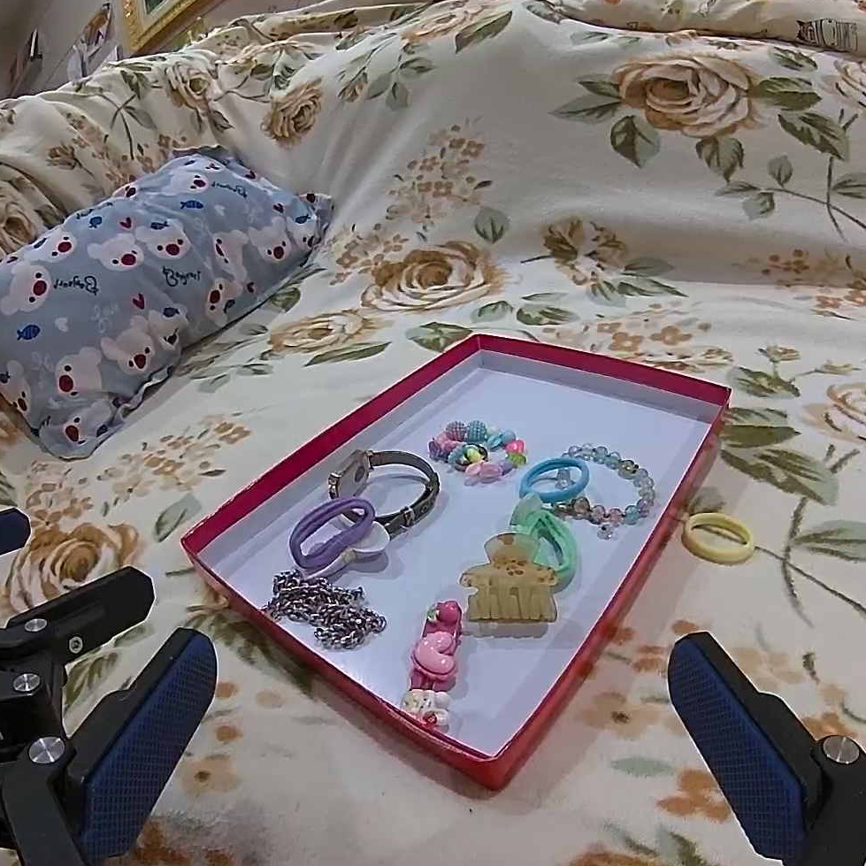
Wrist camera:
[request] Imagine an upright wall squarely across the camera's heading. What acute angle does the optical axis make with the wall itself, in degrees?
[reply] 63
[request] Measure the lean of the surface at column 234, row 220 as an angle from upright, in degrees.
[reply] 23
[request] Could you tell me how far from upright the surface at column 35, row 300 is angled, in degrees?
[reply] 30
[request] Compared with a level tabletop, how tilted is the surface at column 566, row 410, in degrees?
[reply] 5
